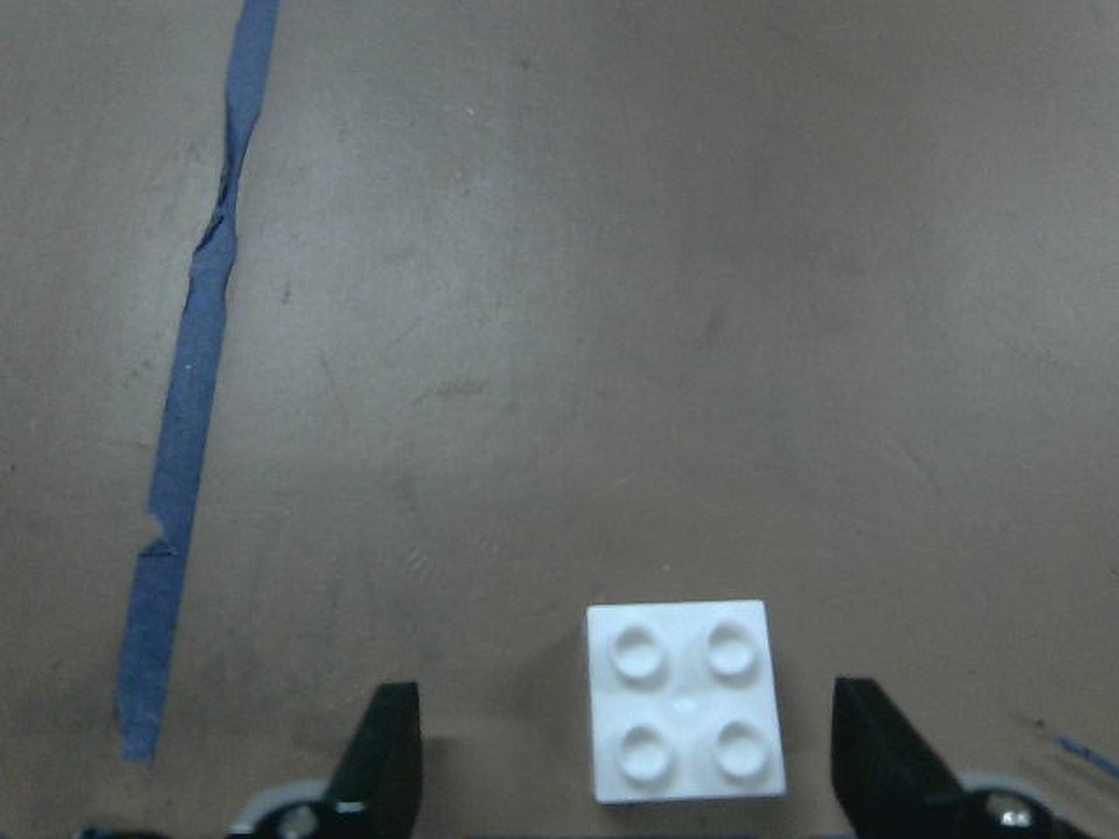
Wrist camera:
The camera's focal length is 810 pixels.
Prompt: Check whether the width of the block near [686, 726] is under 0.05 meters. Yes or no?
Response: yes

